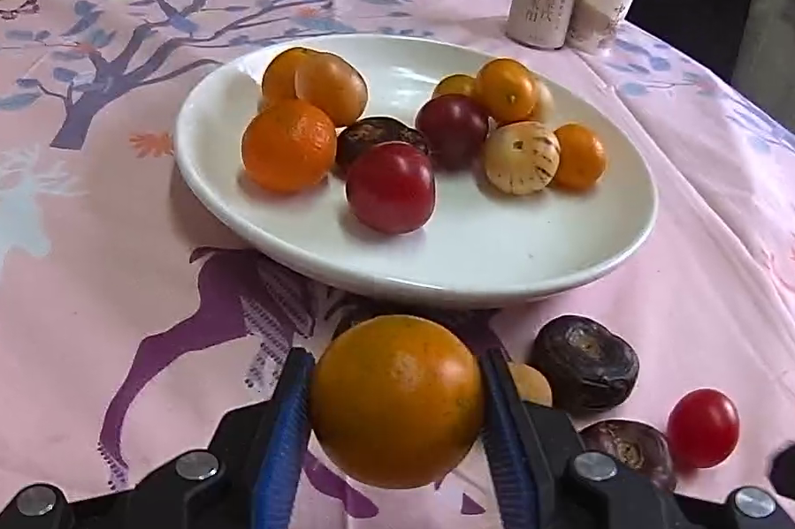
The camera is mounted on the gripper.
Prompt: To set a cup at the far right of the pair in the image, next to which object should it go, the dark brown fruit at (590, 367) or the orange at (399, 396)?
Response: The dark brown fruit.

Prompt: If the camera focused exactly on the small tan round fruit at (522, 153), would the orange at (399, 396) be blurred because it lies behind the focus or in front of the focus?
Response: In front of the focus.

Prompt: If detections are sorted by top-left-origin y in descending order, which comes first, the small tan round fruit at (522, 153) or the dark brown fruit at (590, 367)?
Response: The dark brown fruit.

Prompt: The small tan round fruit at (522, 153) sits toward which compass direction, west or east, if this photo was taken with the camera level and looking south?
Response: West.

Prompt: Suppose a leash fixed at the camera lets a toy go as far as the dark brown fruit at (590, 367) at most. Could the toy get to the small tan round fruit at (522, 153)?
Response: No.

